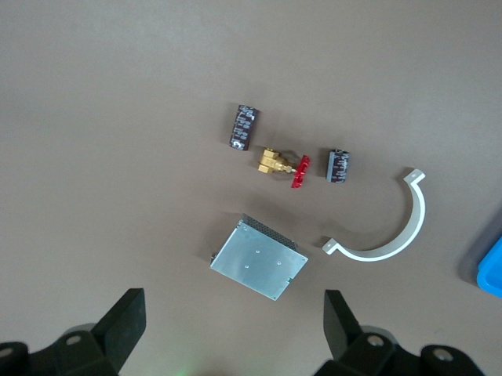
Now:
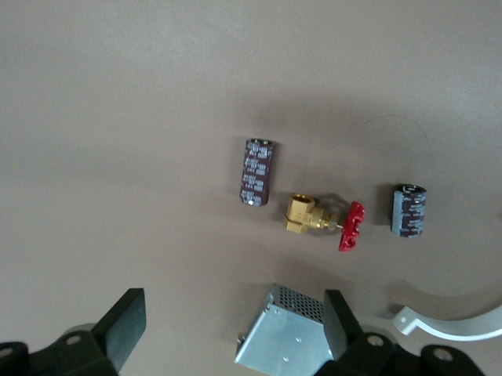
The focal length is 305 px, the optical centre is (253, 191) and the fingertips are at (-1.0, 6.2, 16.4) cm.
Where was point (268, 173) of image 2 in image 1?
[251, 128]
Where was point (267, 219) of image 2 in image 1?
[245, 164]
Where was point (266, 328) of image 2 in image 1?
[235, 241]
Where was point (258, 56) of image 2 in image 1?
[253, 51]
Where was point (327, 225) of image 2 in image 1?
[285, 169]
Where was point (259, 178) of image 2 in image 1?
[244, 131]
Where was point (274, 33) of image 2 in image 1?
[265, 37]
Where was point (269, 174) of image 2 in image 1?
[251, 130]
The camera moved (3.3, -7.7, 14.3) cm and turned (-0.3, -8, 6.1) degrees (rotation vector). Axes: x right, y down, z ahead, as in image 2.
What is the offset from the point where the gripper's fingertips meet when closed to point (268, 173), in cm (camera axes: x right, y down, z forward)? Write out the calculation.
Match in image 1: (251, 128)
Lens distortion: small
With the camera's turn undone = (251, 128) rotated by (0.3, 8, -6.1) degrees = (287, 124)
Shift in y = 124 − 173 = -49 px
Pixels from centre = 124 − 191 = -67 px
Depth = (focal length × move down − pixels from centre × move ahead) ÷ shift = (305 × (-7.7) − (-67) × 14.3) ÷ (-49) = (-2348.5 − (-958.1)) ÷ (-49) = -1390.4 ÷ (-49) = 28.4 cm
Right of the camera = (x − centre x) × depth ÷ focal length = (268 − 253) × 28.4 ÷ 305 = 1.4 cm
Down from the camera = (y − centre y) × depth ÷ focal length = (173 − 191) × 28.4 ÷ 305 = -1.7 cm
Offset = (right, down, depth) − fingertips = (1.4, -1.7, 28.4) − (-1.0, 6.2, 16.4) = (2.4, -7.9, 12.0) cm
Is that point where the fingertips would close? no
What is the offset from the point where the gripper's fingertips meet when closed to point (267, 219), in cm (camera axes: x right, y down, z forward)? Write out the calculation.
Match in image 1: (245, 164)
Lens distortion: small
With the camera's turn undone = (245, 164) rotated by (0.3, 8, -6.1) degrees = (285, 161)
Shift in y = 161 − 219 = -58 px
Pixels from centre = 161 − 191 = -30 px
Depth = (focal length × move down − pixels from centre × move ahead) ÷ shift = (305 × (-7.7) − (-30) × 14.3) ÷ (-58) = (-2348.5 − (-429)) ÷ (-58) = -1919.5 ÷ (-58) = 33.1 cm
Right of the camera = (x − centre x) × depth ÷ focal length = (267 − 253) × 33.1 ÷ 305 = 1.5 cm
Down from the camera = (y − centre y) × depth ÷ focal length = (219 − 191) × 33.1 ÷ 305 = 3.0 cm
Offset = (right, down, depth) − fingertips = (1.5, 3.0, 33.1) − (-1.0, 6.2, 16.4) = (2.5, -3.2, 16.7) cm
Is that point where the fingertips would close? no
